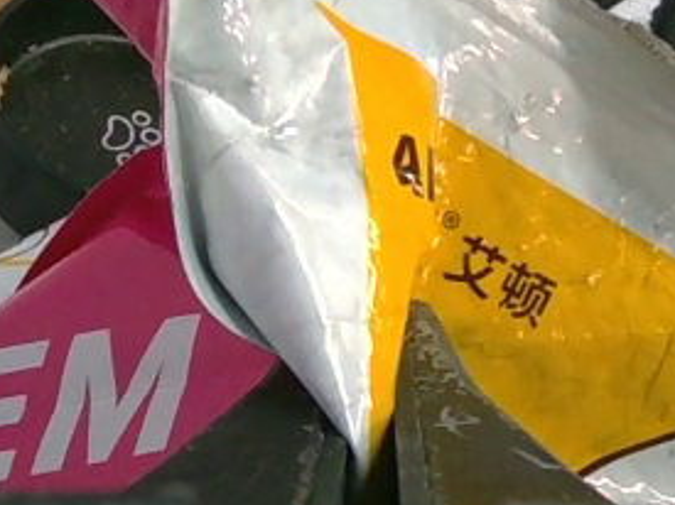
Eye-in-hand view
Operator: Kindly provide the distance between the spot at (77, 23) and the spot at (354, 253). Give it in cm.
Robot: 36.9
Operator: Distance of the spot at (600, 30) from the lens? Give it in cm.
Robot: 15.3
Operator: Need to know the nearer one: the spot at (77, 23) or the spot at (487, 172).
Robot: spot at (487, 172)
